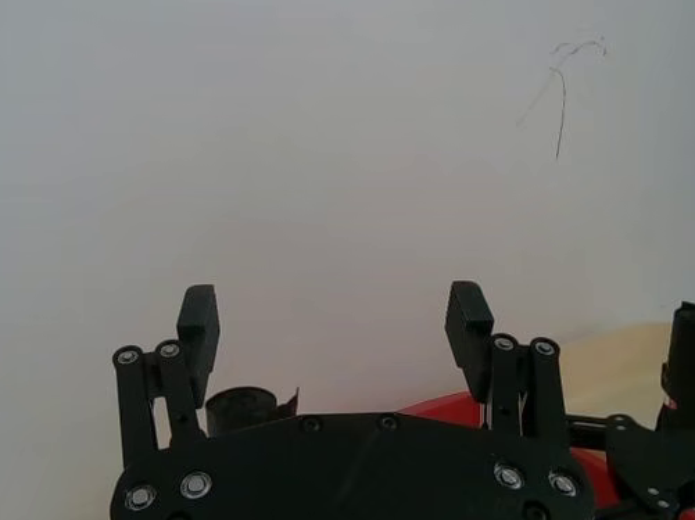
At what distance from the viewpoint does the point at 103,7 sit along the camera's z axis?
1.329ft

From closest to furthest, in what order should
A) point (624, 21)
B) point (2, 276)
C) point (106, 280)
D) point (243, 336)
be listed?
point (2, 276) < point (106, 280) < point (243, 336) < point (624, 21)

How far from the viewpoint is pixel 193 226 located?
1.549 ft

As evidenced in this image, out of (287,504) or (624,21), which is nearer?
(287,504)

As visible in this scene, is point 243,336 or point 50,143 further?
point 243,336

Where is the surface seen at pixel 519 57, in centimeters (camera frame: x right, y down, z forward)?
(20.0, -23.6, 63.8)

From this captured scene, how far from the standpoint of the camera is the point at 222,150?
0.473 meters

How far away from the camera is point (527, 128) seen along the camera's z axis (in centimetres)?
66.4

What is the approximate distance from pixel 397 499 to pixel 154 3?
440 mm

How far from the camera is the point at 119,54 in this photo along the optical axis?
1.368 feet

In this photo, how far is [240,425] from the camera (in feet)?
1.125

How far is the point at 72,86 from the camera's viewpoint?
1.326 feet

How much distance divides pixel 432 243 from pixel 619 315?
0.389m

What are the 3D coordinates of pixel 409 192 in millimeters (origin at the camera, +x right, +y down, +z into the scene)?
(66, -73, 587)

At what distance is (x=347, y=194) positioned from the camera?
0.547 metres

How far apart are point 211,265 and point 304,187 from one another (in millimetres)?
114

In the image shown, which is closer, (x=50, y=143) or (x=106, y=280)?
(x=50, y=143)

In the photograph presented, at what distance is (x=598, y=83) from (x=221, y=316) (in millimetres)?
569

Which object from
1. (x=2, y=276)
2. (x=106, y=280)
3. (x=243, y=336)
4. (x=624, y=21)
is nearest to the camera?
(x=2, y=276)

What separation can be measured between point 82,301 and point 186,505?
0.389 meters

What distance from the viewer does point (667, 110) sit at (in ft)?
2.645

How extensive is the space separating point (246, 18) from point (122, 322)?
28.0 centimetres

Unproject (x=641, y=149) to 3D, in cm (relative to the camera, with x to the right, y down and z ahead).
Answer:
(42.1, -15.9, 79.1)
